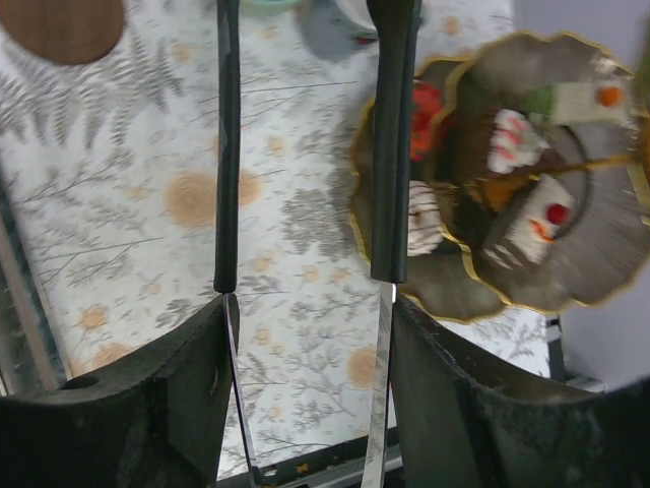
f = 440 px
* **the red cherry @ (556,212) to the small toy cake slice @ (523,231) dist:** 0.024 metres
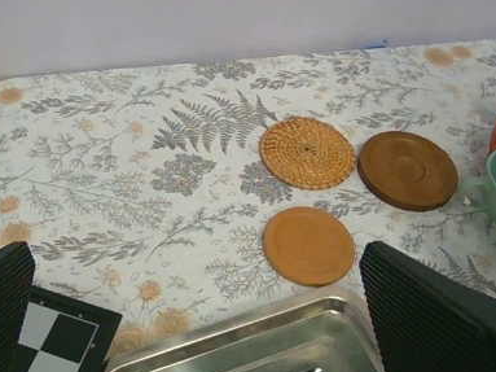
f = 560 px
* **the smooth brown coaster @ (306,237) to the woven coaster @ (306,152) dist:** 0.117 metres
